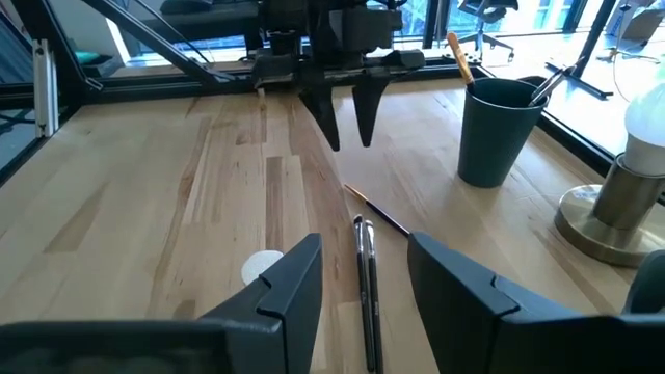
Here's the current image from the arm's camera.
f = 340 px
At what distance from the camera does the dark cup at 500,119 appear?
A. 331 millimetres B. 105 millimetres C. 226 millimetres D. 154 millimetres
A. 331 millimetres

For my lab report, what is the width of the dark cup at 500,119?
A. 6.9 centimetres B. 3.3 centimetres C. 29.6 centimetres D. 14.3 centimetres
A. 6.9 centimetres

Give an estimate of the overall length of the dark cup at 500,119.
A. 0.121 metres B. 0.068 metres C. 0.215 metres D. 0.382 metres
A. 0.121 metres

